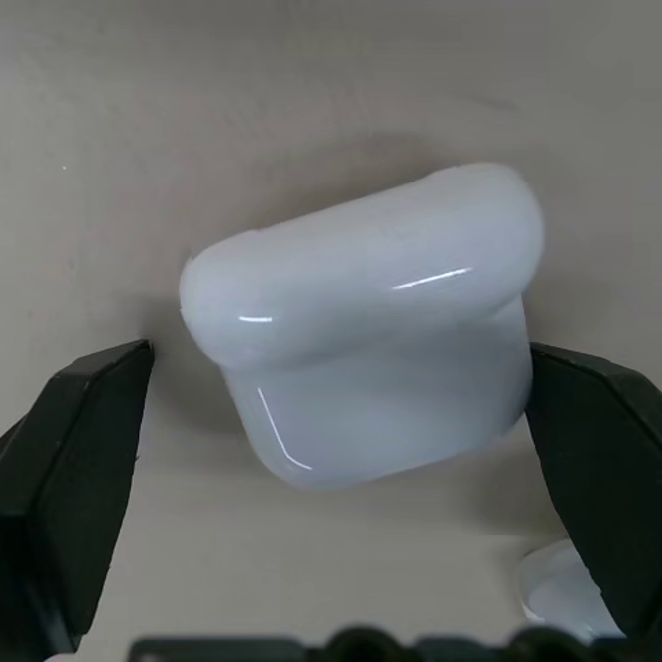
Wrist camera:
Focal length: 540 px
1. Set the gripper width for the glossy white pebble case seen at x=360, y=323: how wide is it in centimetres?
About 4.5cm.
